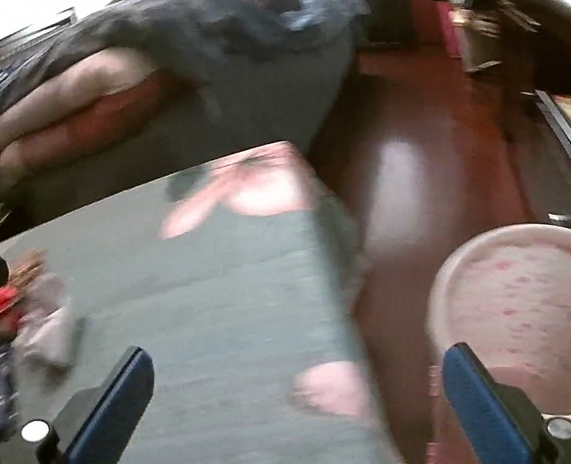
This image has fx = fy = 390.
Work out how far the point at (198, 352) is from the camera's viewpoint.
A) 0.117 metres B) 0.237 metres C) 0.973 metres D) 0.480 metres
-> B
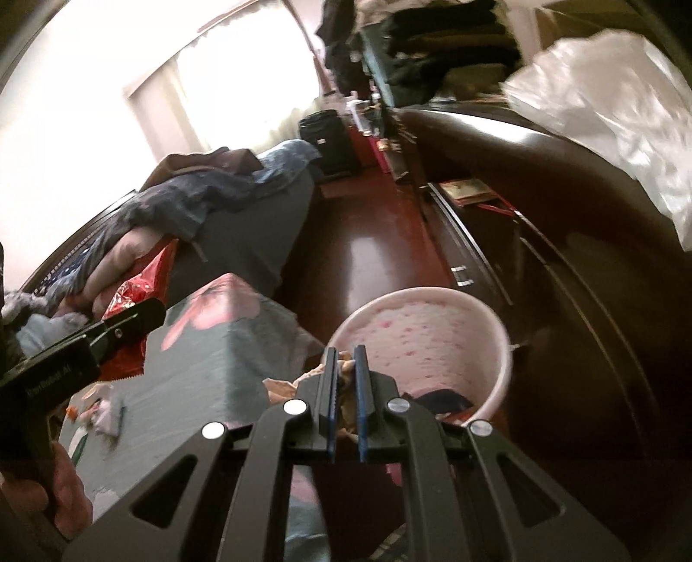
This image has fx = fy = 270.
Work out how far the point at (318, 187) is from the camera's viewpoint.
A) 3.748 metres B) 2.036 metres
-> B
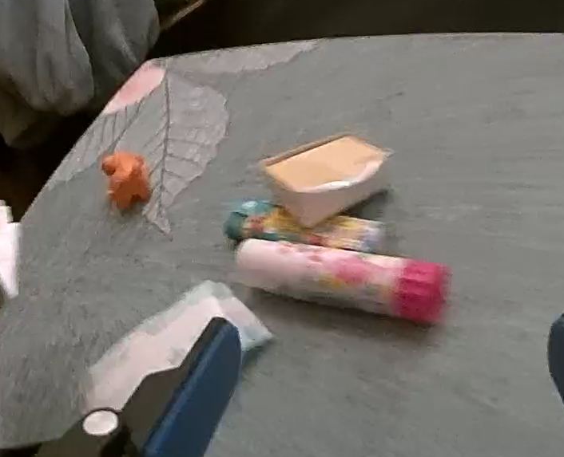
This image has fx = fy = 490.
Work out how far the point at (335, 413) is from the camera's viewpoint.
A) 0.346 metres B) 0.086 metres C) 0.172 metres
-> C
